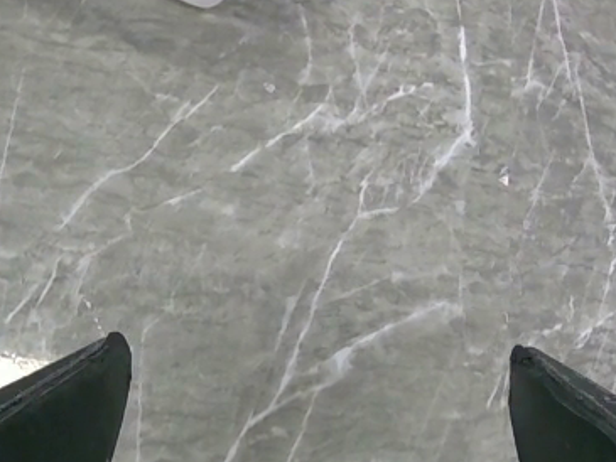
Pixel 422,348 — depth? 40.0 centimeters
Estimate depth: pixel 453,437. 38.4 centimeters
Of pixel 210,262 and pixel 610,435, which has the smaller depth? pixel 610,435
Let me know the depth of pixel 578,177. 49.3 centimeters
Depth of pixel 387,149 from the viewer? 44.5 centimeters
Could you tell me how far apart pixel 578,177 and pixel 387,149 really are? 15.9 centimeters
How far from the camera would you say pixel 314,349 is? 37.8 centimeters
